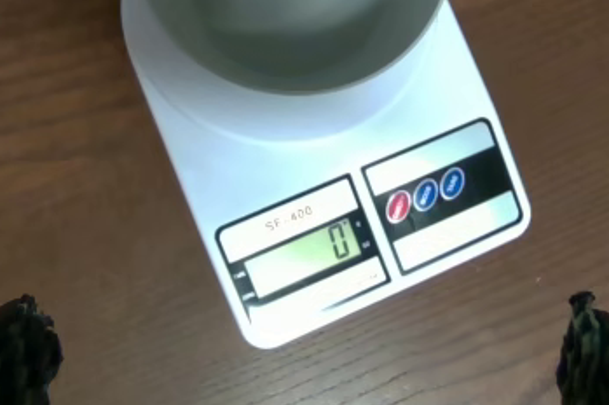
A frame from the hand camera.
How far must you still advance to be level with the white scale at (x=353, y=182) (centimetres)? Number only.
15.9

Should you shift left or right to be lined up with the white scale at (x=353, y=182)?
right

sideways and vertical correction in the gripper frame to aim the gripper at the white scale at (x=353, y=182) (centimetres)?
right: 1.9 and down: 6.2

